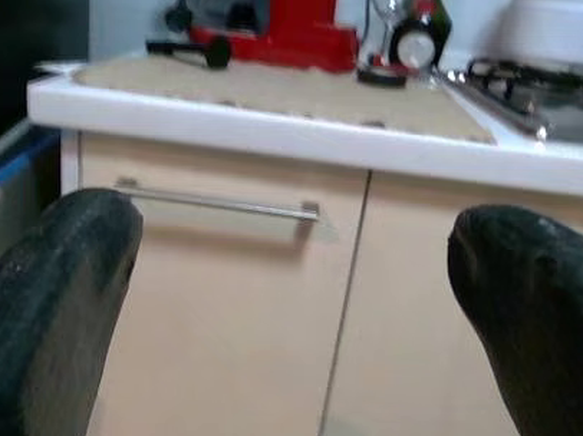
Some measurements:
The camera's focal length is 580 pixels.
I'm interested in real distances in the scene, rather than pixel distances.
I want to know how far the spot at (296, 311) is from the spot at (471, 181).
That's roughly 219 millimeters.
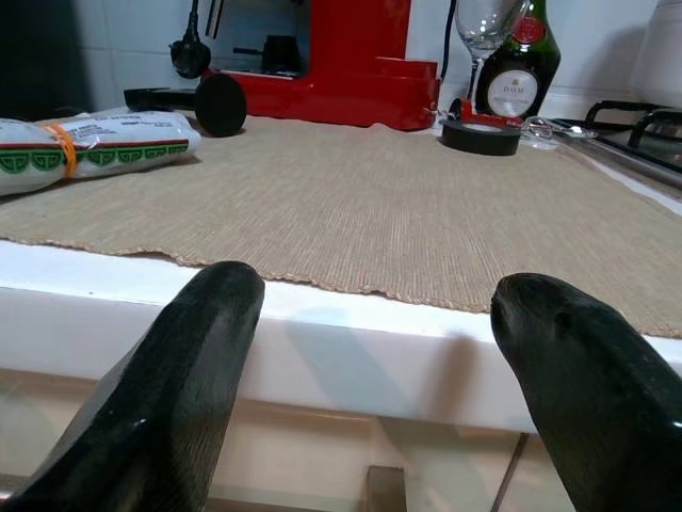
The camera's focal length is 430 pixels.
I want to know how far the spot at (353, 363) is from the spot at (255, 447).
That's roughly 65 millimeters.
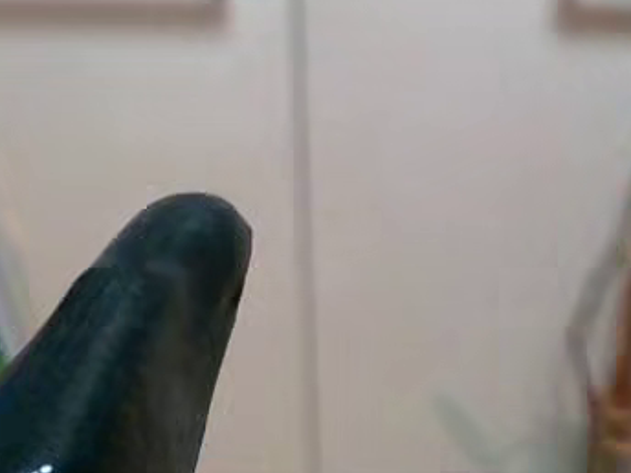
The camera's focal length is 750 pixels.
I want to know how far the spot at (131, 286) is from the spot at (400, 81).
That's roughly 523 millimeters.
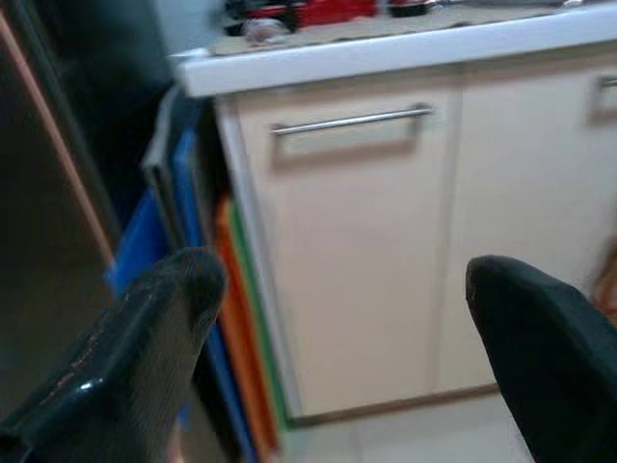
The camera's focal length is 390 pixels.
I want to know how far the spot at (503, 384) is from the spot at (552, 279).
That's roughly 25 millimeters.
